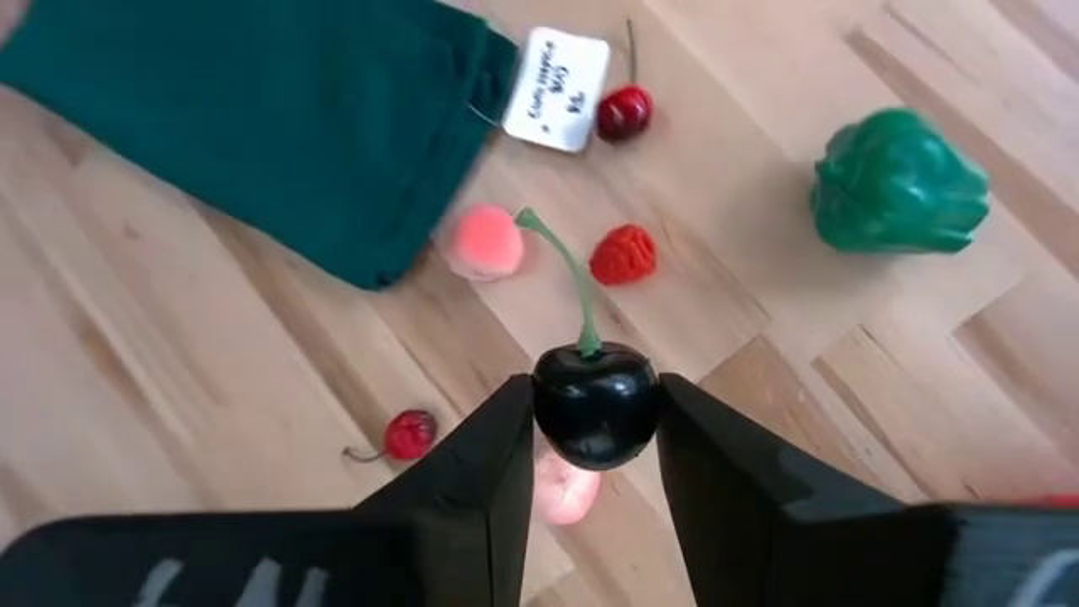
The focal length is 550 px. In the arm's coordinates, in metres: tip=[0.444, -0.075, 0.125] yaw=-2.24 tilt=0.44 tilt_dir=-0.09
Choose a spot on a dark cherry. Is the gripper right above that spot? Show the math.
Dark cherry: at (597, 390)
Where the gripper would land: (602, 397)
Gap right in the image: about 0.001 m
Gap up in the image: about 0.003 m
Image right, in the arm's axes = (cos(yaw), sin(yaw)) = (cos(-2.24), sin(-2.24)) = (-0.620, -0.784)
Image up, in the arm's axes = (-sin(yaw), cos(yaw)) = (0.784, -0.620)
Move = gap right * image right + gap up * image up = 0.001 * (-0.620, -0.784) + 0.003 * (0.784, -0.620) = (0.002, -0.003) m
New position = tip + move = (0.444, -0.075) + (0.002, -0.003) = (0.446, -0.078) m
Length of the move = sqrt(0.002^2 + (-0.003)^2) = 0.004 m
Lined up (within 0.02 m)? 0.004 < 0.02, so yes
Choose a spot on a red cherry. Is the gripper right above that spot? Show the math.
Red cherry: at (624, 115)
Where the gripper would land: (602, 397)
Gap right in the image: about -0.008 m, after correcting for the viewing angle (in raw pixels, the point is right of the landing spot)
Gap up in the image: about 0.093 m
Image right, in the arm's axes = (cos(yaw), sin(yaw)) = (cos(-2.24), sin(-2.24)) = (-0.620, -0.784)
Image up, in the arm's axes = (-sin(yaw), cos(yaw)) = (0.784, -0.620)
Move = gap right * image right + gap up * image up = -0.008 * (-0.620, -0.784) + 0.093 * (0.784, -0.620) = (0.078, -0.051) m
New position = tip + move = (0.444, -0.075) + (0.078, -0.051) = (0.522, -0.126) m
Length of the move = sqrt(0.078^2 + (-0.051)^2) = 0.093 m
Lined up (within 0.02 m)? 0.093 >= 0.02, so no
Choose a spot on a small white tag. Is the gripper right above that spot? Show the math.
Small white tag: at (548, 120)
Where the gripper would land: (602, 397)
Gap right in the image: about -0.041 m
Gap up in the image: about 0.097 m
Image right, in the arm's axes = (cos(yaw), sin(yaw)) = (cos(-2.24), sin(-2.24)) = (-0.620, -0.784)
Image up, in the arm's axes = (-sin(yaw), cos(yaw)) = (0.784, -0.620)
Move = gap right * image right + gap up * image up = -0.041 * (-0.620, -0.784) + 0.097 * (0.784, -0.620) = (0.101, -0.028) m
New position = tip + move = (0.444, -0.075) + (0.101, -0.028) = (0.545, -0.103) m
Length of the move = sqrt(0.101^2 + (-0.028)^2) = 0.105 m
Lined up (within 0.02 m)? 0.105 >= 0.02, so no
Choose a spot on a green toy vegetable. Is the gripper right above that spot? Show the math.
Green toy vegetable: at (901, 193)
Where the gripper would land: (602, 397)
Gap right in the image: about 0.081 m
Gap up in the image: about 0.054 m
Image right, in the arm's axes = (cos(yaw), sin(yaw)) = (cos(-2.24), sin(-2.24)) = (-0.620, -0.784)
Image up, in the arm's axes = (-sin(yaw), cos(yaw)) = (0.784, -0.620)
Move = gap right * image right + gap up * image up = 0.081 * (-0.620, -0.784) + 0.054 * (0.784, -0.620) = (-0.008, -0.097) m
New position = tip + move = (0.444, -0.075) + (-0.008, -0.097) = (0.436, -0.172) m
Length of the move = sqrt((-0.008)^2 + (-0.097)^2) = 0.097 m
Lined up (within 0.02 m)? 0.097 >= 0.02, so no
